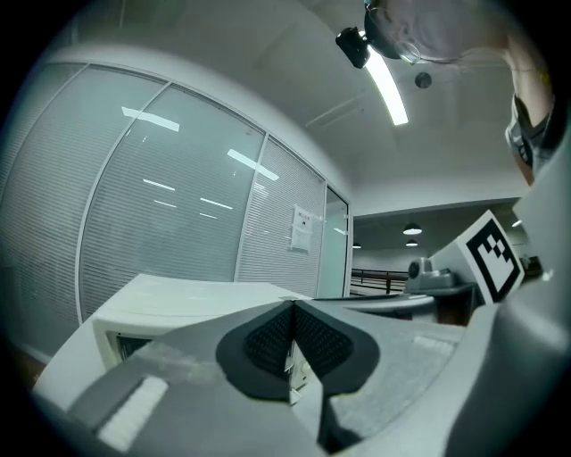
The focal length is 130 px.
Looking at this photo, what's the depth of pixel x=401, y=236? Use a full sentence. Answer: The estimated depth of pixel x=401, y=236 from the camera is 3.66 metres.
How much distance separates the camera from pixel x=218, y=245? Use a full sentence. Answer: The distance from the camera to pixel x=218, y=245 is 0.87 metres.
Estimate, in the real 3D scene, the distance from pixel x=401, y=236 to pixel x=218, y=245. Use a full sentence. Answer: The vector from pixel x=401, y=236 to pixel x=218, y=245 has a length of 5.06 metres.
